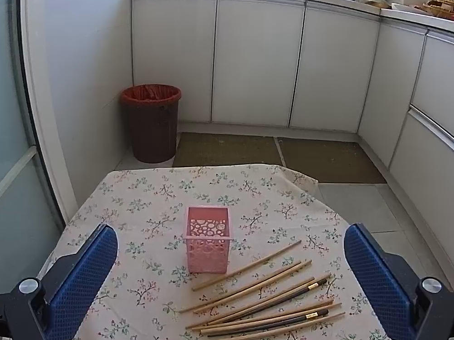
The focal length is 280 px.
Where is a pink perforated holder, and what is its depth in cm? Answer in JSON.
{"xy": [213, 249], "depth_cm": 42.5}
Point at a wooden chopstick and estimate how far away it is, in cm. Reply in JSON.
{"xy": [256, 264], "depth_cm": 47.9}
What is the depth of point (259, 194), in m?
0.660
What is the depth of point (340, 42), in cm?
120.5
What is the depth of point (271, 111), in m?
1.393
